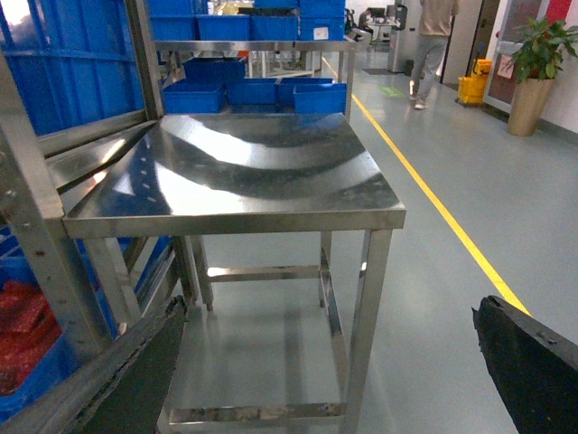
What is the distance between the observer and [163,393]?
89 mm

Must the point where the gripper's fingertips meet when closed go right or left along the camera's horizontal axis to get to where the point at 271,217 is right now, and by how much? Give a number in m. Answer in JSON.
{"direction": "left", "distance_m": 0.046}

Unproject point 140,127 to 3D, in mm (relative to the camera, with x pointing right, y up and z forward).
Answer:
(-403, 257, 943)

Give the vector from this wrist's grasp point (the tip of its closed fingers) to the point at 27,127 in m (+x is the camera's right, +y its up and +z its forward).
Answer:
(-0.362, 0.152, 0.377)

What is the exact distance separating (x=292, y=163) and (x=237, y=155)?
0.133 meters

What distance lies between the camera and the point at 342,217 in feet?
1.899

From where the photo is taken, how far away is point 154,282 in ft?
3.948

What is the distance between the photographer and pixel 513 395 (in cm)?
8.6

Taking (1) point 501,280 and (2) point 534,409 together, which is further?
(1) point 501,280

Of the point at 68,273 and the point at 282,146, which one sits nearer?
the point at 68,273

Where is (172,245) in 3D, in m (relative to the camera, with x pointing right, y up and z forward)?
(-0.475, -0.078, 1.402)

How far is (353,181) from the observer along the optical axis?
2.234ft

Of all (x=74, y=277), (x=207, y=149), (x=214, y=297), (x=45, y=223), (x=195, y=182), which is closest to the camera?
(x=45, y=223)

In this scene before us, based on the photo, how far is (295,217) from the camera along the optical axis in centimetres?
57.7

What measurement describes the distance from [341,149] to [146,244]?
1.569 ft

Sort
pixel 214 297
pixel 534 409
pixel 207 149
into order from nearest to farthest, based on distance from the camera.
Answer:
pixel 534 409 < pixel 207 149 < pixel 214 297

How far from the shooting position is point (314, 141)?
88.3 centimetres

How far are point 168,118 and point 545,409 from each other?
3.643 ft

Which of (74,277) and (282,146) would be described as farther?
(282,146)

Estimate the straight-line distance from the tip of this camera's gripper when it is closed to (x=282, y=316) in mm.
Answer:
1399

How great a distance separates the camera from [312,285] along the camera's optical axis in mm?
1624

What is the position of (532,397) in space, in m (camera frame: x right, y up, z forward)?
(0.053, -0.038, 0.080)

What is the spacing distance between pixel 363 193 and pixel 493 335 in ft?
1.824

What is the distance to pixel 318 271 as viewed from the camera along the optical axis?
141.9cm

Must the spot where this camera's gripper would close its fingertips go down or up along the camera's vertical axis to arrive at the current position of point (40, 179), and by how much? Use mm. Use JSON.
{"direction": "up", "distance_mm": 87}

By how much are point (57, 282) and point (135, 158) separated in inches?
12.17
